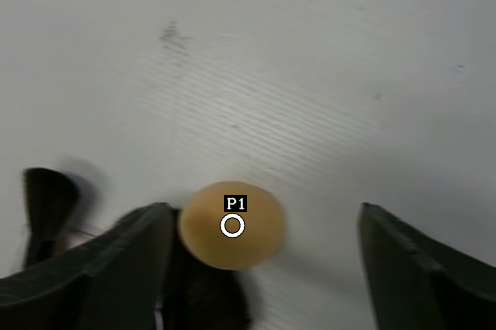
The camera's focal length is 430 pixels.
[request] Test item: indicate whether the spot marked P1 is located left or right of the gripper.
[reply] left
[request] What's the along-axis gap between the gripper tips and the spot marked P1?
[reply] approximately 1.6 cm
